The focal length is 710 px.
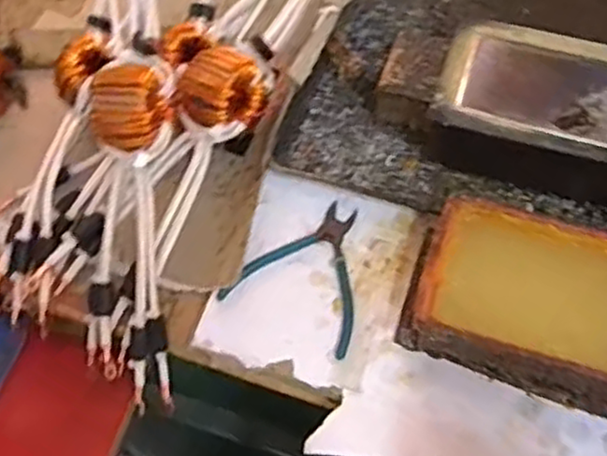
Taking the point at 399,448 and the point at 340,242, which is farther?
the point at 340,242

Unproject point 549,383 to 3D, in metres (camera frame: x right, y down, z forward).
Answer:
(0.208, 0.130, 0.587)

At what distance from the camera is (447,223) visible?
1.997ft

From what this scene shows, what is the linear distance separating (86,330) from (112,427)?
0.094m

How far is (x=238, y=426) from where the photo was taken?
47.54 inches

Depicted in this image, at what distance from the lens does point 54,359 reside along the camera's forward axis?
70.1 cm

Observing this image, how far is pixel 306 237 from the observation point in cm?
68.7

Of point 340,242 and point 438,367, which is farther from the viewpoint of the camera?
point 340,242

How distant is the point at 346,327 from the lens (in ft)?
2.082

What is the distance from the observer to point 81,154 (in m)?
0.786

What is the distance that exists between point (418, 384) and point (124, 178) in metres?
0.340

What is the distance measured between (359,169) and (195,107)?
0.174 m

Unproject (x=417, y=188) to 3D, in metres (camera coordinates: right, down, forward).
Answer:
(0.116, -0.040, 0.706)

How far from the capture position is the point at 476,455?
22.69 inches

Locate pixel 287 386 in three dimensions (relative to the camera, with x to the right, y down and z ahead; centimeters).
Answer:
(-1.2, 13.7, 63.0)

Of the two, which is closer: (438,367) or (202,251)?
(438,367)

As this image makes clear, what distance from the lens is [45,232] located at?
2.311ft

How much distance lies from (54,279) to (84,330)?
5.7cm

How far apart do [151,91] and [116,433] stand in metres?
0.320

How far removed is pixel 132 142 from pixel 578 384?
0.453 m

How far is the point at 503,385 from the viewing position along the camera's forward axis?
60.7 centimetres
